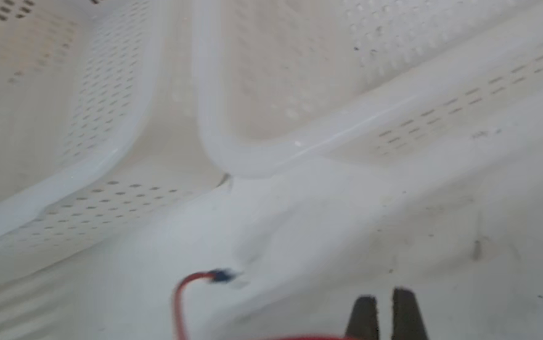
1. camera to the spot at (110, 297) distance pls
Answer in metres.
About 0.335 m.
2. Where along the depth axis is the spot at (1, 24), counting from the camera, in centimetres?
About 45.8 cm.
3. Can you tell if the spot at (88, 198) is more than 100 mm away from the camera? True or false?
True.
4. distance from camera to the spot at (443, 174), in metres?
About 0.219 m.
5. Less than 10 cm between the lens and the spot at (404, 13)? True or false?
False.
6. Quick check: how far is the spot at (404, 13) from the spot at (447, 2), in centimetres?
About 3.2 cm.
